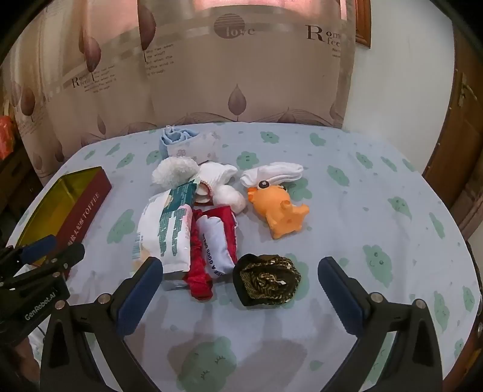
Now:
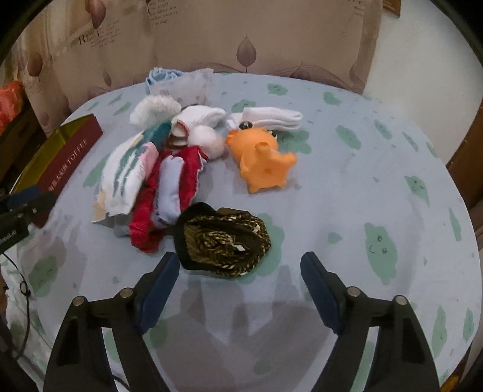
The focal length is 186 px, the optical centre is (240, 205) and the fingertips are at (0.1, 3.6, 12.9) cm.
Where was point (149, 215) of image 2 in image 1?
[204, 269]
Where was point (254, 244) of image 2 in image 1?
[291, 278]
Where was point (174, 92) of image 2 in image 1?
[189, 151]
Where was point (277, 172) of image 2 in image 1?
[295, 221]
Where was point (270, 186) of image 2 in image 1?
[290, 231]
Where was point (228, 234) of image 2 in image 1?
[271, 274]
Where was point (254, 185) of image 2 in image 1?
[278, 233]
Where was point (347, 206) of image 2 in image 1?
[348, 235]
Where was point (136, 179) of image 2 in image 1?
[185, 239]
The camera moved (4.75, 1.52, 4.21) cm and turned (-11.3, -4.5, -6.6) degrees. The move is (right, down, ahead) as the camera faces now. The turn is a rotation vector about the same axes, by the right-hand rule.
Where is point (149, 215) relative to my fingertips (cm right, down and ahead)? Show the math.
Match in image 1: (204, 269)
Lens distortion: small
Corrected for the turn = (204, 269) rotated by (11.3, 4.5, 6.6) degrees = (216, 226)
Disparity in x = 216 - 149 = 67 px
Pixels from centre = 216 - 240 = -24 px
Depth = (focal length * move right - pixels from centre * move ahead) / disparity = (186 * 4.75 - (-24) * 4.21) / 67 = (883.5 - (-101.04)) / 67 = 984.54 / 67 = 14.7 cm
Right of the camera ≈ -7.8 cm
Down from the camera ≈ 0.9 cm
Offset = (right, down, depth) - fingertips = (-7.8, 0.9, 14.7) - (0.1, 3.6, 12.9) = (-7.9, -2.7, 1.8) cm
Between the fingers? no
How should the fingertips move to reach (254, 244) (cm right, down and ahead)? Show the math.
Match in image 1: (291, 278)
Lens distortion: too large to triangulate
Depth ≈ 13.9 cm
Right of the camera = (x - centre x) * depth / focal length = (254 - 240) * 13.9 / 186 = 1.0 cm
Down from the camera = (y - centre y) * depth / focal length = (244 - 205) * 13.9 / 186 = 2.9 cm
Offset = (right, down, depth) - fingertips = (1.0, 2.9, 13.9) - (0.1, 3.6, 12.9) = (0.9, -0.7, 1.0) cm
Between the fingers? maybe
